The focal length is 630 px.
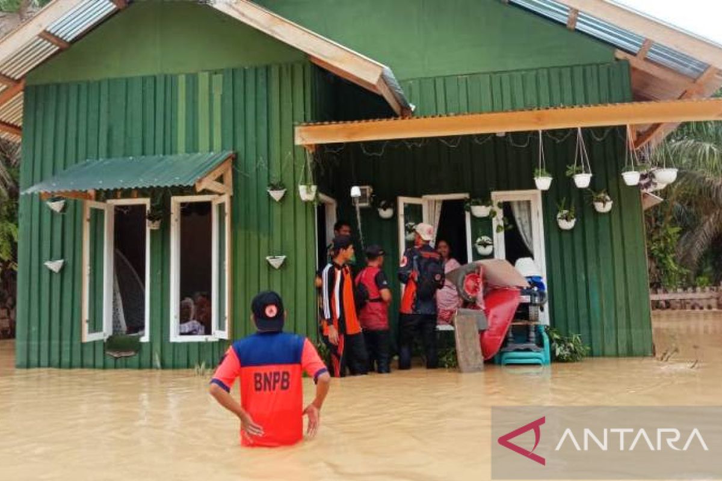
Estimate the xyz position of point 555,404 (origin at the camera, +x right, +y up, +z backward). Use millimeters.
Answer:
(1546, -1306, -4992)

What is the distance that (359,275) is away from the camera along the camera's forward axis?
7316mm

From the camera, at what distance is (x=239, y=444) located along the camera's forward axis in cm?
403

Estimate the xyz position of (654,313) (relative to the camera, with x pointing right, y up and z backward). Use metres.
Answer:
(8.54, -2.13, -18.25)

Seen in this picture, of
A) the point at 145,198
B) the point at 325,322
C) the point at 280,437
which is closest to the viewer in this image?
the point at 280,437

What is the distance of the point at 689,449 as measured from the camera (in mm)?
3625

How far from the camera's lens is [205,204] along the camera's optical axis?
855 centimetres

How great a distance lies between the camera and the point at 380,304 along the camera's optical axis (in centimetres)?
721

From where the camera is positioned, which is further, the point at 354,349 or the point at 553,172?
the point at 553,172

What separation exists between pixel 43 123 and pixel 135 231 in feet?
6.21

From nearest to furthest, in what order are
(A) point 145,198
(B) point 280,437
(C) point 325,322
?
(B) point 280,437 → (C) point 325,322 → (A) point 145,198

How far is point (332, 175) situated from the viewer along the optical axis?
8781mm

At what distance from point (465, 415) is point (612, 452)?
4.25 feet

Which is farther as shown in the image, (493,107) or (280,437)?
(493,107)

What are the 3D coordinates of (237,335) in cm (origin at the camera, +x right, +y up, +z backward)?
(-152, -117, -770)

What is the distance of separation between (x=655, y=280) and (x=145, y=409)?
18.0m

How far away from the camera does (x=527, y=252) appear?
8.39 meters

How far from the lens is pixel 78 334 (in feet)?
26.7

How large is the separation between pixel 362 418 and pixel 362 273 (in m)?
2.69

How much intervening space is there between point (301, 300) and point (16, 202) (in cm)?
901

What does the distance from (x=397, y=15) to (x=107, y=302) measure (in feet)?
18.2

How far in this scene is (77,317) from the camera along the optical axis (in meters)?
8.14

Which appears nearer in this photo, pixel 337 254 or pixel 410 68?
pixel 337 254
